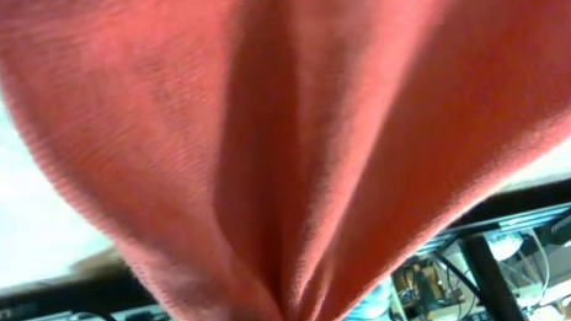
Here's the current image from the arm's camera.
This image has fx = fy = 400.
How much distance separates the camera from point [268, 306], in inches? 3
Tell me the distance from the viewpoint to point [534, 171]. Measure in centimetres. 33
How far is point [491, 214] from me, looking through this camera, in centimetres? 35
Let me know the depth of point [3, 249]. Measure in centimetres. 23
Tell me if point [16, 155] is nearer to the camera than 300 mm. yes
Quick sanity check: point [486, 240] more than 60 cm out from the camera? no
